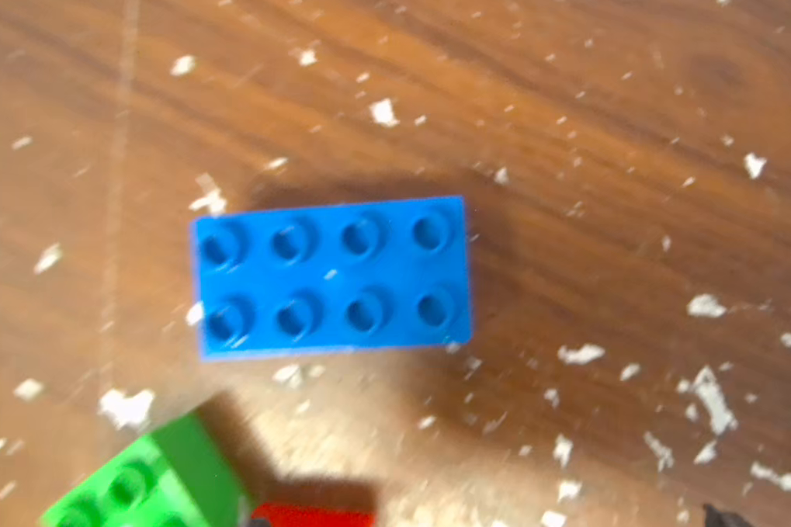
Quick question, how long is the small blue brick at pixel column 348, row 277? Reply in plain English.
That's around 2.5 in.
